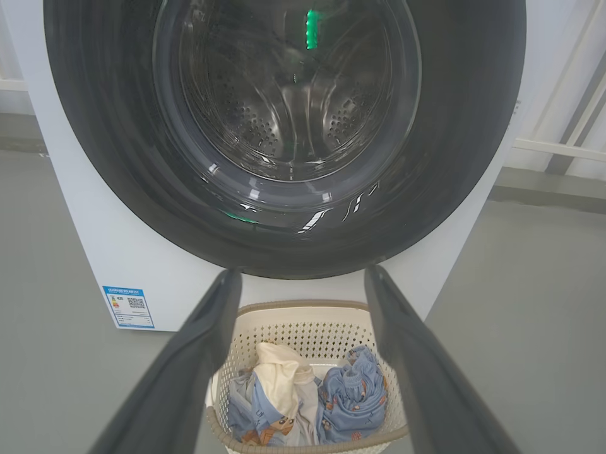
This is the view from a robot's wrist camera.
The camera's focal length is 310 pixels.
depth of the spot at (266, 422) 419 millimetres
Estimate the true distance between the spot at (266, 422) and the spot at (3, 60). 1269 millimetres
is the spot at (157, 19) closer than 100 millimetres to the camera nope
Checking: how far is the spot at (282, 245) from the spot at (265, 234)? 27 millimetres
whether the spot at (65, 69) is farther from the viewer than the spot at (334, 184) nope
